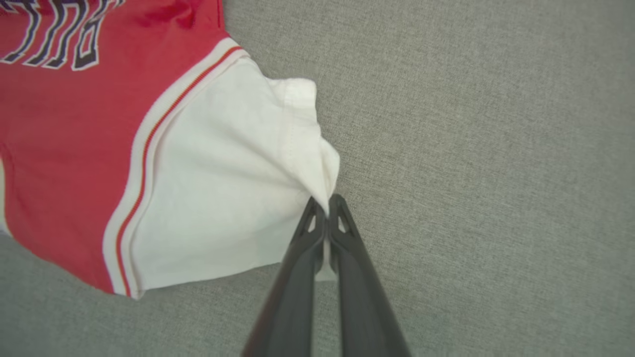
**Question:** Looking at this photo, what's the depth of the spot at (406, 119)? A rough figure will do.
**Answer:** 6 inches.

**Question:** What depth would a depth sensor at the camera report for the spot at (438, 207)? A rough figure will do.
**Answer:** 6 inches.

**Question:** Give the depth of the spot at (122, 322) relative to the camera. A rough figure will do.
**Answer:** 6 inches.

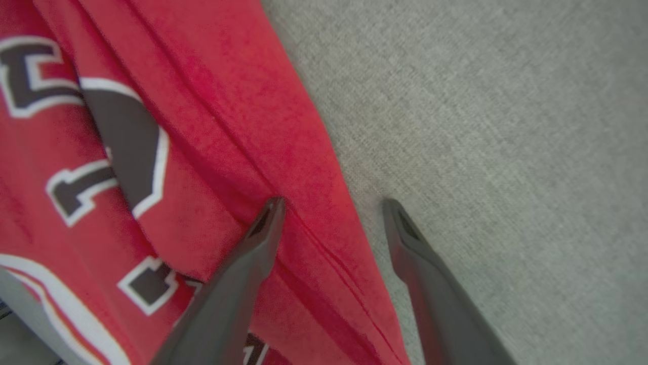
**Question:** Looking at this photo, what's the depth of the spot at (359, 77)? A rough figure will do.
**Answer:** 4 inches.

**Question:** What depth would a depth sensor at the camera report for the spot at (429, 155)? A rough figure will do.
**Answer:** 4 inches.

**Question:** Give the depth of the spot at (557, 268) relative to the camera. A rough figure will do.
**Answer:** 4 inches.

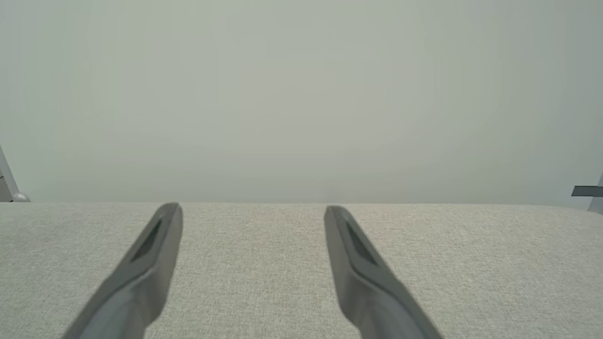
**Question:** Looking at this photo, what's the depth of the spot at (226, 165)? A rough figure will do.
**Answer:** 27 inches.

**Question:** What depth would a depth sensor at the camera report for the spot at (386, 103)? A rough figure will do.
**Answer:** 25 inches.

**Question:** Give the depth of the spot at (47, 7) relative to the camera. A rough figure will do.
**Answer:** 23 inches.

